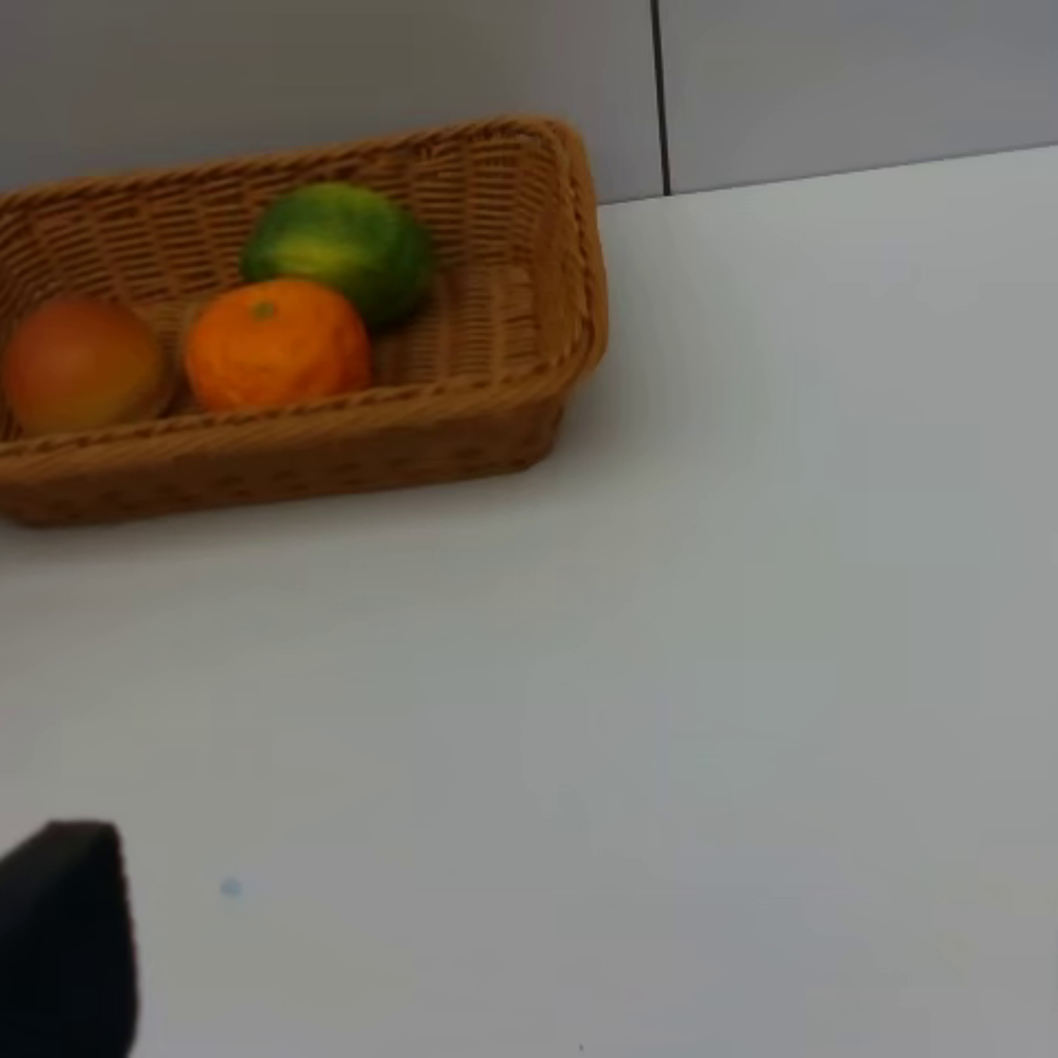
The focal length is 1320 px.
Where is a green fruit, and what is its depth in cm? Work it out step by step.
Position in the image: (342, 236)
Endpoints: (262, 218), (431, 281)
Apparent size = √((431 − 262)² + (281 − 218)²) = 180 px
True size ≈ 7.7 cm
Depth = focal length × true size / apparent size = 1320 × 7.7 / 180 = 56.5 cm
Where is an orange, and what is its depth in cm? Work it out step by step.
Position in the image: (274, 342)
Endpoints: (186, 355), (365, 330)
Apparent size = √((365 − 186)² + (355 − 330)²) = 181 px
True size ≈ 7.2 cm
Depth = focal length × true size / apparent size = 1320 × 7.2 / 181 = 52.5 cm
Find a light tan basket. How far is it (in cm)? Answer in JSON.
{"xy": [137, 258], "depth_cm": 63.2}
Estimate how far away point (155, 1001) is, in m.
0.412
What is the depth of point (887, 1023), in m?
0.378
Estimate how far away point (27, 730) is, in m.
0.492
